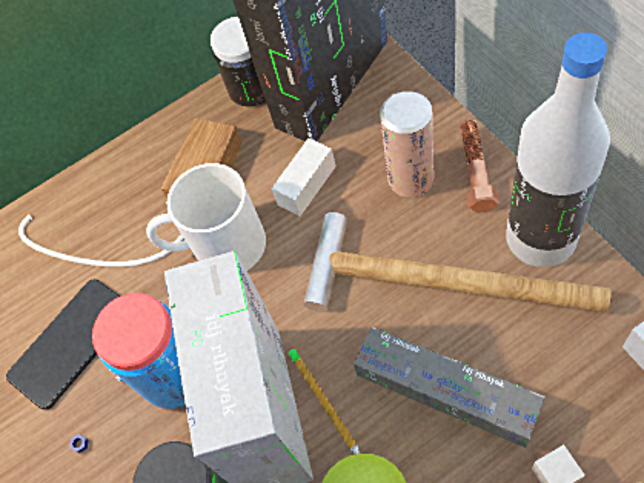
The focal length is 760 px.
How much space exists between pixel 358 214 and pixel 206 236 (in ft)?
0.625

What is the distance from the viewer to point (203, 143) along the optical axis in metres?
0.917

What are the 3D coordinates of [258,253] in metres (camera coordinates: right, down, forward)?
(-0.072, 0.013, 0.866)

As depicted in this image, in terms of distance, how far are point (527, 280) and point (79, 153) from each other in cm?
71.5

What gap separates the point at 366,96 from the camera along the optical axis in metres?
0.960

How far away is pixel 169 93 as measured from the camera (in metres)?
1.184

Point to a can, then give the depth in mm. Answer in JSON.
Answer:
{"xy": [408, 143], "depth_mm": 784}

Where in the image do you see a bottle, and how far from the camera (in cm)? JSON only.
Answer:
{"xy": [560, 160], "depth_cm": 65.1}

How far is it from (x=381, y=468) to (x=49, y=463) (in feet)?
1.175

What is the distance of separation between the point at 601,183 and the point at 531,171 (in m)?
0.541

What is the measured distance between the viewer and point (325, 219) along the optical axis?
0.862 metres

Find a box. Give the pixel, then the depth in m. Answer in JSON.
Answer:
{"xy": [235, 379], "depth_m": 0.605}

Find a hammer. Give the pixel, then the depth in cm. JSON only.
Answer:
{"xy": [435, 276], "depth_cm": 80.6}

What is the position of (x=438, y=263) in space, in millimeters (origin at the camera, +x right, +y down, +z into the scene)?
(128, 24, 839)

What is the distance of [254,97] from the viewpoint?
957mm

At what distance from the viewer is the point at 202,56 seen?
116.8 cm

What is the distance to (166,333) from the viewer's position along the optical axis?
0.698 meters

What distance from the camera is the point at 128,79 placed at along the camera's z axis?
3.662 feet
